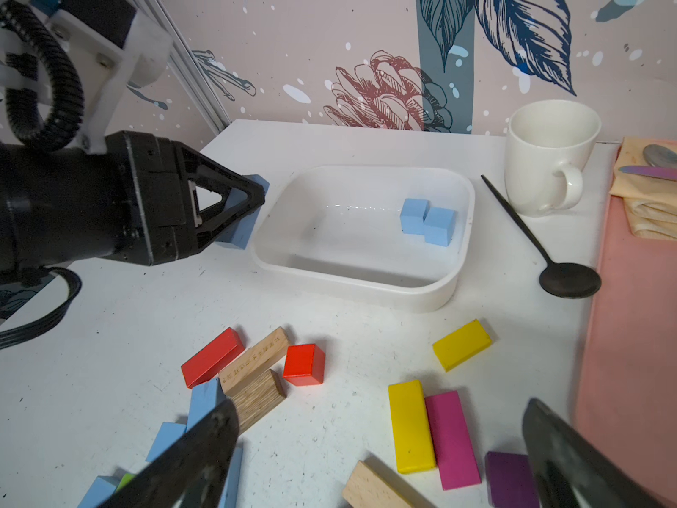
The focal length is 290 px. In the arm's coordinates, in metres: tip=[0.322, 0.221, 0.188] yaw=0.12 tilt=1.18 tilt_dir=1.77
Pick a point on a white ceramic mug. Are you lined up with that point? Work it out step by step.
White ceramic mug: pixel (549, 161)
Spot straight below the gripper: (419, 467)
Gap right in the picture ≈ 0.147 m
Gap up in the picture ≈ 0.217 m
Picture right, in the arm's axes = (cos(yaw), sin(yaw)) = (cos(0.12), sin(0.12)) = (0.993, 0.120)
Picture up, in the arm's axes = (-sin(yaw), cos(yaw)) = (-0.120, 0.993)
Move = gap right * picture right + gap up * picture up = 0.147 * (0.993, 0.120) + 0.217 * (-0.120, 0.993) = (0.120, 0.233) m
New position = tip + move = (0.322, 0.221) + (0.120, 0.233) = (0.442, 0.454) m
Length of the move = sqrt(0.120^2 + 0.233^2) = 0.262 m
Lined up (within 0.02 m)? 0.262 >= 0.02, so no
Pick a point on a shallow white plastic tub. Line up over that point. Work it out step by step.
Shallow white plastic tub: pixel (438, 291)
Spot straight below the gripper: (419, 467)
Gap right in the picture ≈ 0.029 m
Gap up in the picture ≈ 0.116 m
Picture right, in the arm's axes = (cos(yaw), sin(yaw)) = (cos(0.12), sin(0.12)) = (0.993, 0.120)
Picture up, in the arm's axes = (-sin(yaw), cos(yaw)) = (-0.120, 0.993)
Move = gap right * picture right + gap up * picture up = 0.029 * (0.993, 0.120) + 0.116 * (-0.120, 0.993) = (0.015, 0.119) m
New position = tip + move = (0.322, 0.221) + (0.015, 0.119) = (0.337, 0.340) m
Length of the move = sqrt(0.015^2 + 0.119^2) = 0.120 m
Already lined up (within 0.02 m)? 0.120 >= 0.02, so no
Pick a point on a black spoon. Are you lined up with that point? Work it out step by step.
Black spoon: pixel (570, 280)
Spot straight below the gripper: (419, 467)
Gap right in the picture ≈ 0.155 m
Gap up in the picture ≈ 0.136 m
Picture right, in the arm's axes = (cos(yaw), sin(yaw)) = (cos(0.12), sin(0.12)) = (0.993, 0.120)
Picture up, in the arm's axes = (-sin(yaw), cos(yaw)) = (-0.120, 0.993)
Move = gap right * picture right + gap up * picture up = 0.155 * (0.993, 0.120) + 0.136 * (-0.120, 0.993) = (0.138, 0.154) m
New position = tip + move = (0.322, 0.221) + (0.138, 0.154) = (0.460, 0.375) m
Length of the move = sqrt(0.138^2 + 0.154^2) = 0.207 m
Lined up (within 0.02 m)? 0.207 >= 0.02, so no
